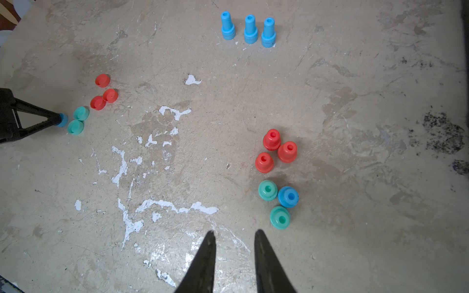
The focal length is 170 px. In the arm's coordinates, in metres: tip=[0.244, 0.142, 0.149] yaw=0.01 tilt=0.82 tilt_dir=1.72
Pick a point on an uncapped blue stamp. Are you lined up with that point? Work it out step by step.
Uncapped blue stamp: at (288, 197)
Going straight down, the gripper lands at: (249, 222)
Gap right in the picture ≈ 0.050 m
Gap up in the picture ≈ 0.028 m
Picture right, in the arm's axes = (cos(yaw), sin(yaw)) = (cos(0.01), sin(0.01)) = (1.000, 0.010)
Picture up, in the arm's axes = (-sin(yaw), cos(yaw)) = (-0.010, 1.000)
Move = gap right × picture right + gap up × picture up = 0.050 × (1.000, 0.010) + 0.028 × (-0.010, 1.000) = (0.050, 0.029) m
Target = tip + move = (0.244, 0.142) + (0.050, 0.029) = (0.294, 0.171) m
Length of the move = √(0.050² + 0.029²) = 0.058 m
Lined up (within 0.02 m)? 0.058 ≥ 0.02, so no
